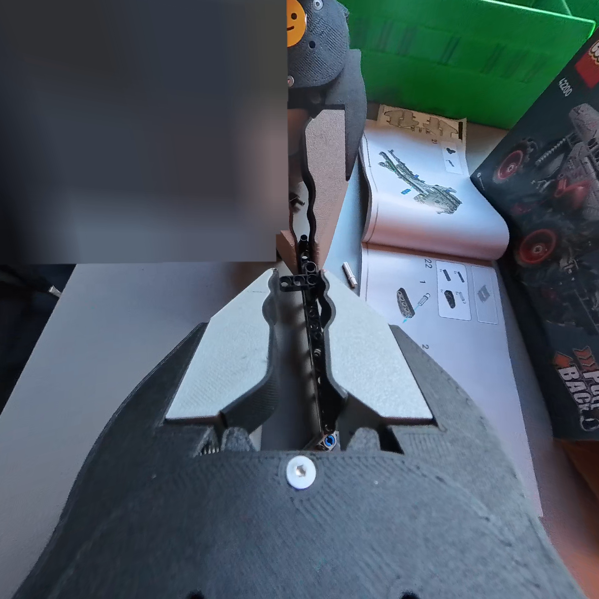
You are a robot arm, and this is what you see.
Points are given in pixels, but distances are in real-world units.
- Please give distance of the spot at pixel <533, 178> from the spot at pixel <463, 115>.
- Approximately 170 mm
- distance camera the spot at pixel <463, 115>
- Approximately 317 mm
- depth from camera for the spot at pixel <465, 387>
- Approximately 194 mm
